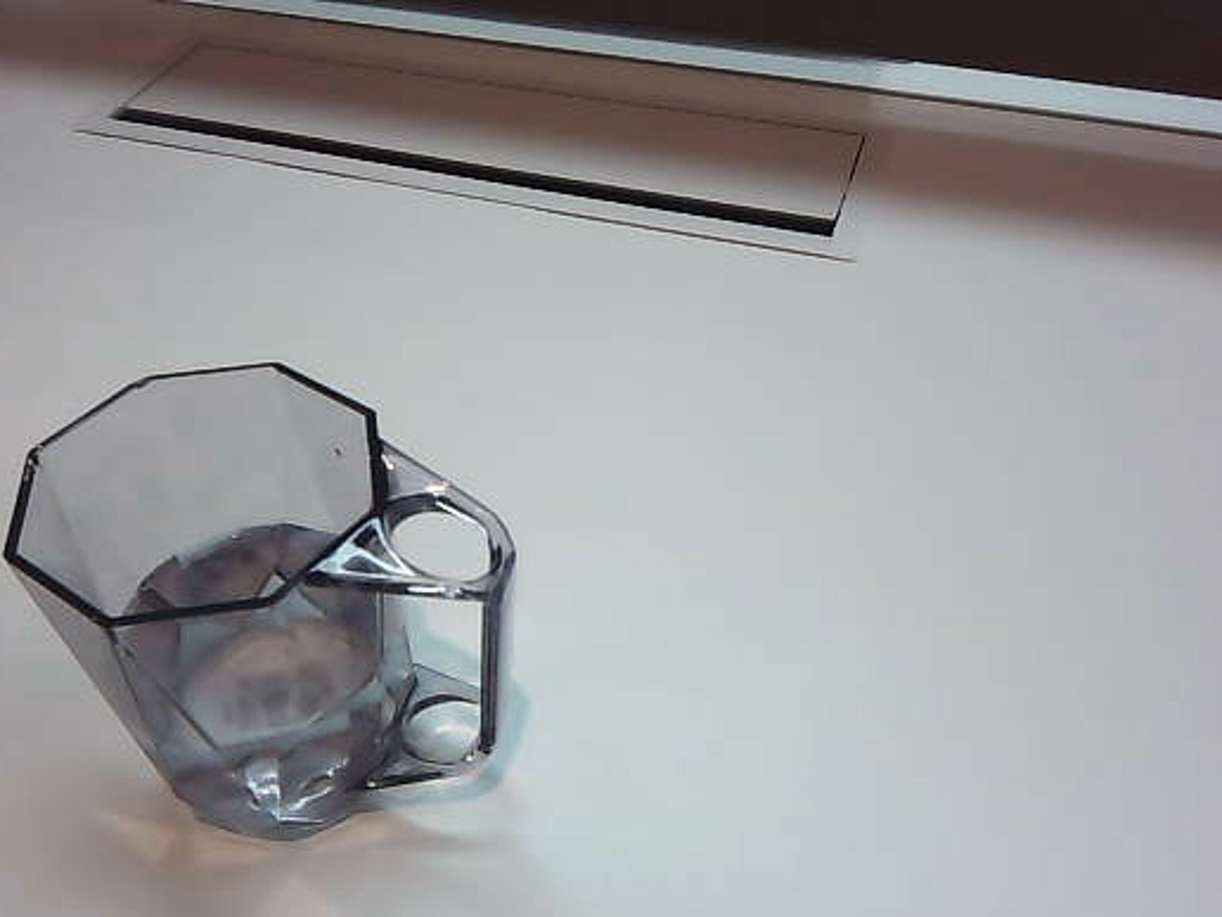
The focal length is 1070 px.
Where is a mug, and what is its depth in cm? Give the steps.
Location: (202, 534)
Endpoints: (137, 381), (426, 781)
Size in the image = √((426 - 137)² + (781 - 381)²) = 493 px
Actual size ≈ 12.1 cm
Distance = focal length · actual size / size in the image = 1070 · 12.1 / 493 = 26.3 cm
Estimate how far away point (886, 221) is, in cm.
47.3
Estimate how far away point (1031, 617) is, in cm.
32.8
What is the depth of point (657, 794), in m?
0.29
